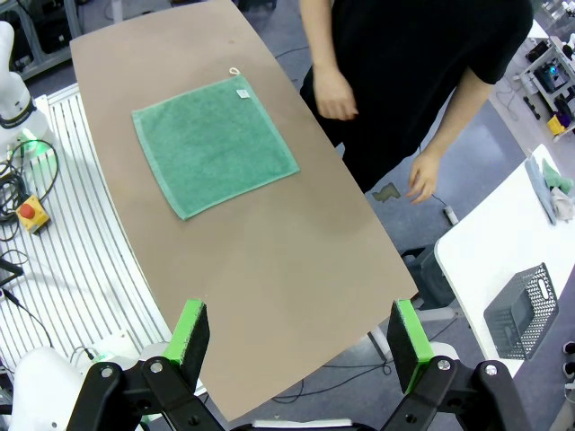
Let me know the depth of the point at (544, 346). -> The camera is 6.8ft from the point at (544, 346).
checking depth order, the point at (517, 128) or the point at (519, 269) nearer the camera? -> I'd say the point at (519, 269).
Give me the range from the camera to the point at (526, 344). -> Close to 3.0ft.
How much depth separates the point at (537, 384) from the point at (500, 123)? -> The point at (500, 123) is farther by 2.9ft.
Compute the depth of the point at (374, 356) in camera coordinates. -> About 5.6ft from the camera.
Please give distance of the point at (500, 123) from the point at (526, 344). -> I'd say 9.1ft.
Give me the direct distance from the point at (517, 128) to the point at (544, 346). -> Estimated: 7.7ft.
